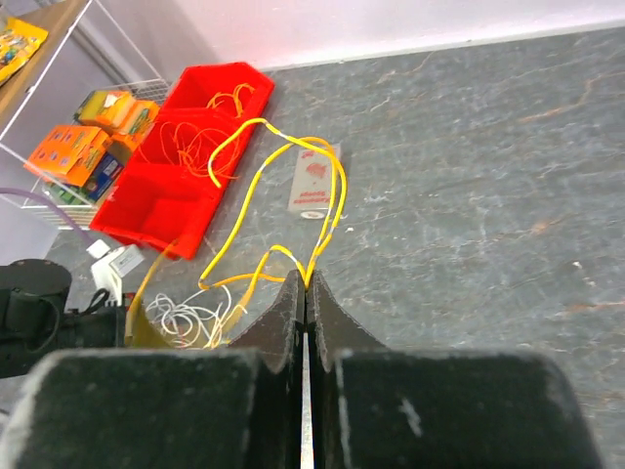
### Does pixel (85, 16) sit beyond the 21in mark from the camera? True or false?
true

### Do you think pixel (255, 19) or pixel (408, 281) is closer to the camera?
pixel (408, 281)

### I'd like the distance from the camera to pixel (510, 194). Measure in inches.
18.7

